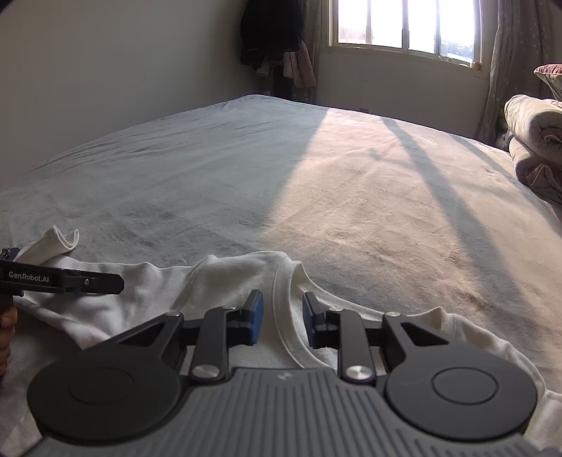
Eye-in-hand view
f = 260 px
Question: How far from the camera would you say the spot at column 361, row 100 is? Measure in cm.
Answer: roughly 204.5 centimetres

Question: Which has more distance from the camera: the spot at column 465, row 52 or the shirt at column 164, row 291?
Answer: the spot at column 465, row 52

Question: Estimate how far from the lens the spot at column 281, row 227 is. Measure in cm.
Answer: roughly 30.7 centimetres

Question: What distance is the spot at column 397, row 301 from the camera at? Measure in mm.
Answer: roughly 212 millimetres

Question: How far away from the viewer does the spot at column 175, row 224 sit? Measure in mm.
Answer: roughly 312 millimetres

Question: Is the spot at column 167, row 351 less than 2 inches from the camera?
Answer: no

